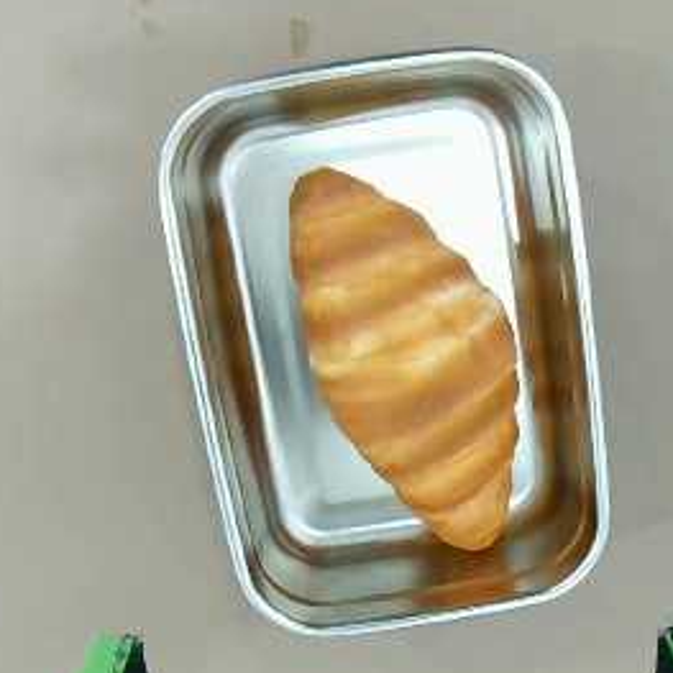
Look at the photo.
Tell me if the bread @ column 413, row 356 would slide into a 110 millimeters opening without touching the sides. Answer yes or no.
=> yes
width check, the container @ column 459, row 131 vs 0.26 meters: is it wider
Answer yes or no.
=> no
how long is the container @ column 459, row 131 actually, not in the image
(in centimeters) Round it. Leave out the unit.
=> 20
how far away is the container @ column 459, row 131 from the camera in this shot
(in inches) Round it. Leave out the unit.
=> 13
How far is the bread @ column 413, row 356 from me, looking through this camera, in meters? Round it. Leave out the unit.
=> 0.30
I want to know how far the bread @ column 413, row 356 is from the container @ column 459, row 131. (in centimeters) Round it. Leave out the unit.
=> 9
